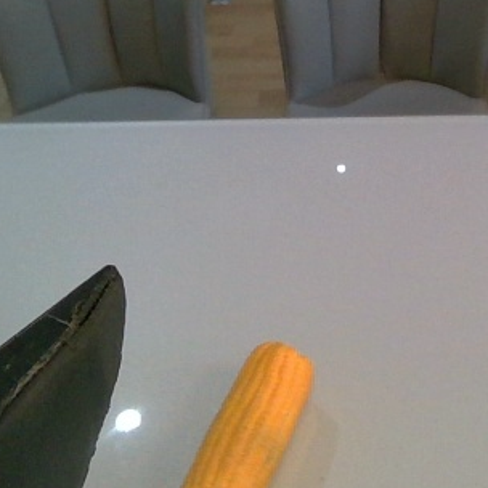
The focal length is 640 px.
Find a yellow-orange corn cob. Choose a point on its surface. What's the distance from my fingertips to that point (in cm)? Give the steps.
Where the fingertips would meet: at (384, 294), depth ≈ 10.0 cm
Yellow-orange corn cob: at (228, 479), depth ≈ 37.0 cm
Forward = object depth − fingertip depth = 37.0 − 10.0 = 27.0 cm
Right of the fingertips ≈ -6.9 cm
Down from the fingertips ≈ 16.9 cm
Total distance = √(forward² + right² + down²) = √(27.0² + (-6.9)² + 16.9²) = 32.6 cm
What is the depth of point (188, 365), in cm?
49.7
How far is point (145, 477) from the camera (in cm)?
41.7
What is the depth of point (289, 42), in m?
1.27
